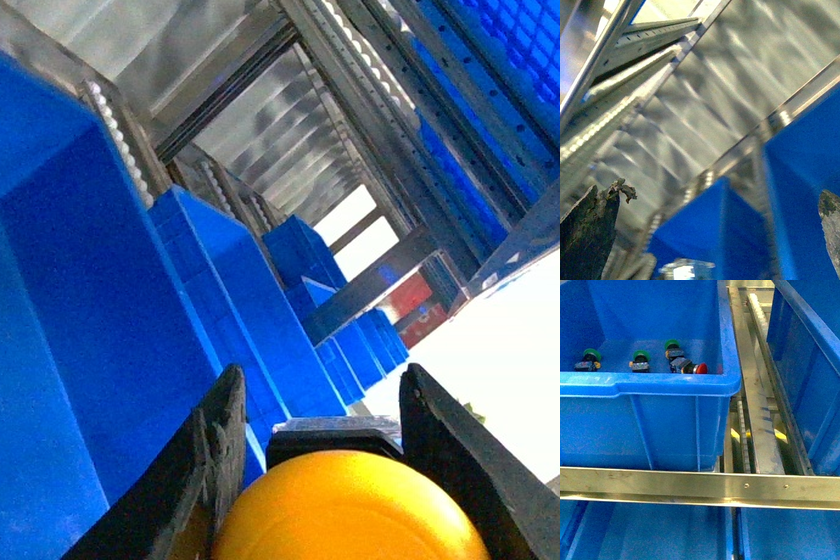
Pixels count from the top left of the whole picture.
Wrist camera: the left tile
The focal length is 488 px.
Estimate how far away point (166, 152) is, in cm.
129.8
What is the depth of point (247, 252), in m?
0.993
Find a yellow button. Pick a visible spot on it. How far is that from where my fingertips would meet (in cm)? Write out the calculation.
Where the fingertips would meet: pixel (316, 376), depth ≈ 10.2 cm
Yellow button: pixel (354, 511), depth ≈ 6.3 cm
Forward = object depth - fingertip depth = 6.3 - 10.2 = -3.9 cm
Right of the fingertips ≈ 0.2 cm
Down from the fingertips ≈ 1.0 cm
Straight-line distance = √(forward² + right² + down²) = √((-3.9)² + 0.2² + 1.0²) = 4.0 cm
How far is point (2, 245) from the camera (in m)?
0.563
